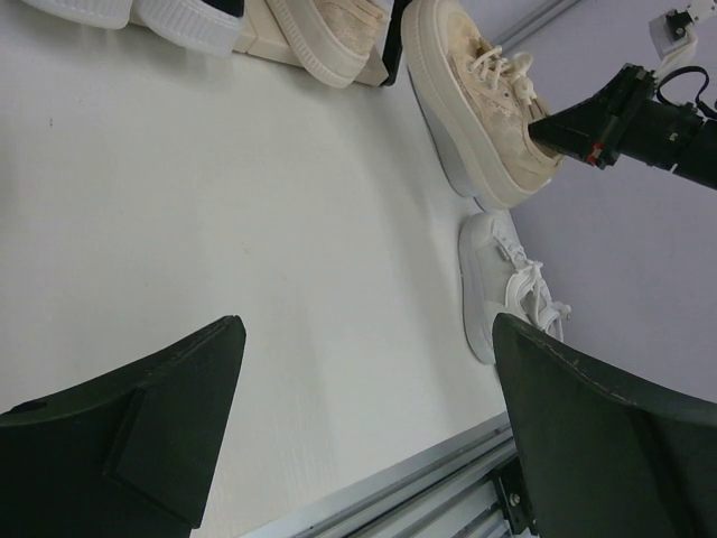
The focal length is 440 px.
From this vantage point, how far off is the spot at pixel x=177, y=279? approximately 30.0 centimetres
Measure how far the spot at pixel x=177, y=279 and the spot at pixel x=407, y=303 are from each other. approximately 26.1 centimetres
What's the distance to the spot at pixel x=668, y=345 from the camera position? approximately 73.1 centimetres
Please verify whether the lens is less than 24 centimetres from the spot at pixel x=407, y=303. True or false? false
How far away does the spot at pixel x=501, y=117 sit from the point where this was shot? approximately 45.9 centimetres
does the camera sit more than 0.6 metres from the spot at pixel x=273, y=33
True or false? false
